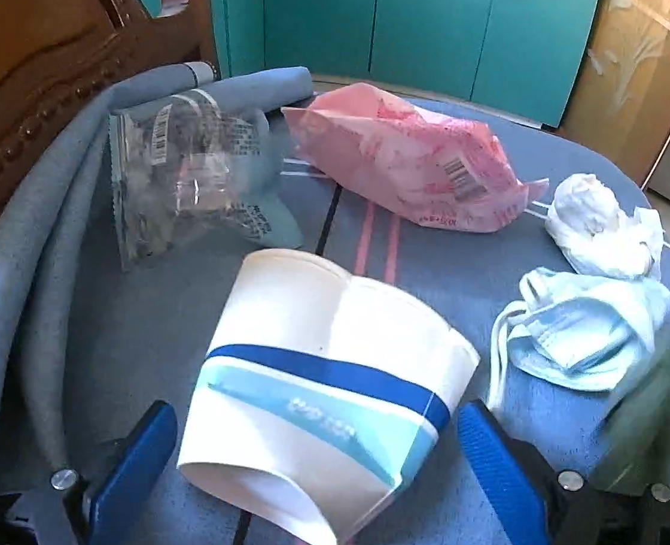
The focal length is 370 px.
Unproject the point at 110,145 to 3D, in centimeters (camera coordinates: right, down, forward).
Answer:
(-10.4, -6.2, 14.3)

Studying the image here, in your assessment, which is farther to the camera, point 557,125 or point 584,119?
point 557,125

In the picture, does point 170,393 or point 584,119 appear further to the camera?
point 584,119

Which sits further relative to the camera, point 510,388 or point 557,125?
point 557,125

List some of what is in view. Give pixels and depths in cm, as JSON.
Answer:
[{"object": "paper cup", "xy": [325, 391], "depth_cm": 9.9}]

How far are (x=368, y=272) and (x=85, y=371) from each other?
0.132 metres

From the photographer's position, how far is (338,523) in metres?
0.070

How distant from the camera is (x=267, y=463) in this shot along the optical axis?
0.072m

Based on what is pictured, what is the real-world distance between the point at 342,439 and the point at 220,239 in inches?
4.65

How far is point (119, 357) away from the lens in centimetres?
12.8

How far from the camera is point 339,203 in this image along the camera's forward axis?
0.200m

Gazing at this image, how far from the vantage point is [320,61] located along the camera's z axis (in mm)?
1314

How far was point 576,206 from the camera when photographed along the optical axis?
0.163m

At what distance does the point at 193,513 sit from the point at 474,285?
15.0cm

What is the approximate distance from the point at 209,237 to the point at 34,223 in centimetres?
8.7

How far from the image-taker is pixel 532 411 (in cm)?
12.4

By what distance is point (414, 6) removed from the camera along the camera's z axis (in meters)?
1.075

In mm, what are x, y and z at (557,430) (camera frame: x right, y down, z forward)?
(90, 60, 118)
